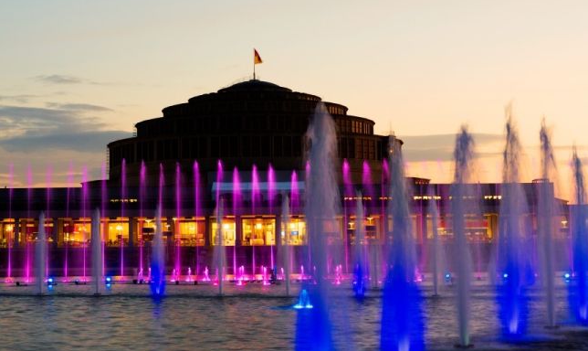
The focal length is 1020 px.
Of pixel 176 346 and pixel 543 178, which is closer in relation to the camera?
pixel 176 346

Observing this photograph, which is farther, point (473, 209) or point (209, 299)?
point (473, 209)

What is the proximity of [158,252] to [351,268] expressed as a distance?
33350 millimetres

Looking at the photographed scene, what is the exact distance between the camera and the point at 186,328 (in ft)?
87.4

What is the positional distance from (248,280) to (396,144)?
3007 centimetres

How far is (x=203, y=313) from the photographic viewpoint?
31418 mm

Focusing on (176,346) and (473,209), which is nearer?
(176,346)

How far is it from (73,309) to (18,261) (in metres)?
48.5

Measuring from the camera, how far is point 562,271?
71471 millimetres

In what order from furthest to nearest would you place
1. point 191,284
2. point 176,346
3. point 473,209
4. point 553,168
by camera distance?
point 473,209
point 191,284
point 553,168
point 176,346

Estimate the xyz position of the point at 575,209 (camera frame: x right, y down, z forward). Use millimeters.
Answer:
(10858, 1318, 39411)

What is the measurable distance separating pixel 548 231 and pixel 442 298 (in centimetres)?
938

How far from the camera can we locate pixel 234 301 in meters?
37.3

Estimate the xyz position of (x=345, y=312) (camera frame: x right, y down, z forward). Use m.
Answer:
(1.65, 4.36, 32.62)

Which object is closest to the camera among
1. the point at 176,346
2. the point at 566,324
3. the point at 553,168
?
the point at 176,346

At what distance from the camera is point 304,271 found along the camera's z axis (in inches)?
2502

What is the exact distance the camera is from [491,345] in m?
22.4

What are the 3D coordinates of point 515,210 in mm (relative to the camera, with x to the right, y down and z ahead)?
(6551, 1039, 30220)

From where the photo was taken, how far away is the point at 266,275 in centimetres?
6305

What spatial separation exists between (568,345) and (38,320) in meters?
14.9

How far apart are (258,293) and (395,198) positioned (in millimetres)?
19211

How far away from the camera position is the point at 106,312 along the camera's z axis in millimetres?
32022

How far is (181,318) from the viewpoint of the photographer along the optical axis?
97.6 ft
